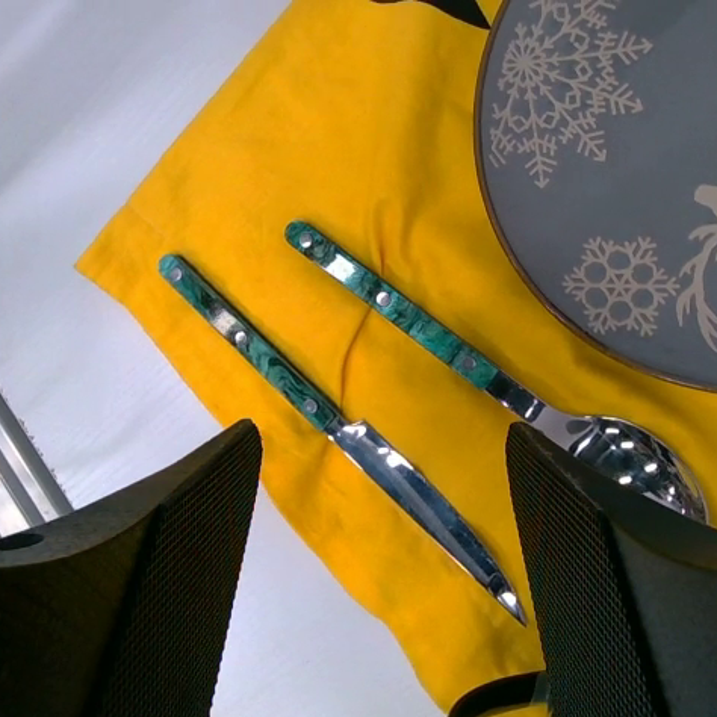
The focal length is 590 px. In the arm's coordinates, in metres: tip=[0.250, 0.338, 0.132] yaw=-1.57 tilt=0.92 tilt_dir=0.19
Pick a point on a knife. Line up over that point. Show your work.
Knife: pixel (363, 445)
Where the gripper would land: (446, 410)
Gap right in the picture: about -0.037 m
Gap up in the picture: about -0.016 m
Picture right, in the arm's axes = (cos(yaw), sin(yaw)) = (cos(-1.57), sin(-1.57)) = (0.001, -1.000)
Picture up, in the arm's axes = (-sin(yaw), cos(yaw)) = (1.000, 0.001)
Move = gap right * picture right + gap up * picture up = -0.037 * (0.001, -1.000) + (-0.016) * (1.000, 0.001) = (-0.016, 0.037) m
Goal = tip + move = (0.250, 0.338) + (-0.016, 0.037) = (0.234, 0.375) m
Length of the move = sqrt((-0.016)^2 + 0.037^2) = 0.040 m
Lined up before the move (within 0.02 m)? 0.040 >= 0.02, so no
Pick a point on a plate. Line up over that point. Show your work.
Plate: pixel (676, 150)
Where the gripper would land: (446, 410)
Gap right in the picture: about 0.092 m
Gap up in the picture: about 0.104 m
Picture right, in the arm's axes = (cos(yaw), sin(yaw)) = (cos(-1.57), sin(-1.57)) = (0.001, -1.000)
Picture up, in the arm's axes = (-sin(yaw), cos(yaw)) = (1.000, 0.001)
Move = gap right * picture right + gap up * picture up = 0.092 * (0.001, -1.000) + 0.104 * (1.000, 0.001) = (0.104, -0.092) m
Goal = tip + move = (0.250, 0.338) + (0.104, -0.092) = (0.354, 0.246) m
Length of the move = sqrt(0.104^2 + (-0.092)^2) = 0.139 m
Lined up before the move (within 0.02 m)? 0.139 >= 0.02, so no
